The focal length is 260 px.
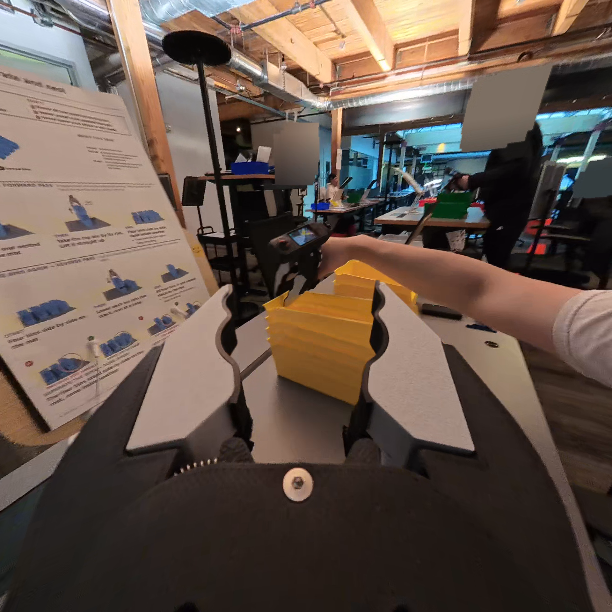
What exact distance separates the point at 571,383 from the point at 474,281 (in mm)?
1825

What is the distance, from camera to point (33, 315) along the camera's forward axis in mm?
305

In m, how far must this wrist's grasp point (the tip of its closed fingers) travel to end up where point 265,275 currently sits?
1.002

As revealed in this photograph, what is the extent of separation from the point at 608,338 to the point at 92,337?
637mm

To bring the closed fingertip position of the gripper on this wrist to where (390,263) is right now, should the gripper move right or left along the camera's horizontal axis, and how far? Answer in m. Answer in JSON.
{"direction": "right", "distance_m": 0.157}

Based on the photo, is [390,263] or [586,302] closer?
[586,302]

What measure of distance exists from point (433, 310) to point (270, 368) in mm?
637

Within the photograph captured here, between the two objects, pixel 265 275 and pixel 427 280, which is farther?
pixel 265 275

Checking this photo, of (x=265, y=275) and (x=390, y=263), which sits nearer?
(x=390, y=263)

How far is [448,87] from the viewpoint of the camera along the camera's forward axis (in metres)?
4.568

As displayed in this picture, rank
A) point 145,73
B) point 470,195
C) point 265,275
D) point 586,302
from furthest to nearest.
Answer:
point 145,73, point 470,195, point 265,275, point 586,302

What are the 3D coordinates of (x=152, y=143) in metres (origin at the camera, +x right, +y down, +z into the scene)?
(-1.499, -1.586, 2.512)

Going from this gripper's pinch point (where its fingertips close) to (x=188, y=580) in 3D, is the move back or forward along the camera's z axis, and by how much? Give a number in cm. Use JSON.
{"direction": "back", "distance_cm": 11.3}

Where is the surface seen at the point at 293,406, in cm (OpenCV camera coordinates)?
(-2.5, 20.2, 51.5)

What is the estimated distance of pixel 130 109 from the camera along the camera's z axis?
3666mm

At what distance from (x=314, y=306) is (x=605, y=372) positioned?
1.452ft

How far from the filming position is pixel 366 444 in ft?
0.197

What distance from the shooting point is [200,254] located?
50.9cm

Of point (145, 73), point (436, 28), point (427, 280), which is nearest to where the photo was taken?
point (427, 280)

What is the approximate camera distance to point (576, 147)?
15.886ft

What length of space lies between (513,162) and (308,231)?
6.301 feet

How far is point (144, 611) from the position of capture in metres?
0.037

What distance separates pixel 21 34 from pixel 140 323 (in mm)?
4211

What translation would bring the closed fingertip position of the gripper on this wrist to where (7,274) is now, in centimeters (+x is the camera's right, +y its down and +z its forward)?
(-33.9, -2.2, 14.0)

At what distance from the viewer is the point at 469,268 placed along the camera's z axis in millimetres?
410

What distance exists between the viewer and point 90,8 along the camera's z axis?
2.094m

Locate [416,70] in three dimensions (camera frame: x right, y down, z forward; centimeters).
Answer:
(203.6, -433.9, 473.3)
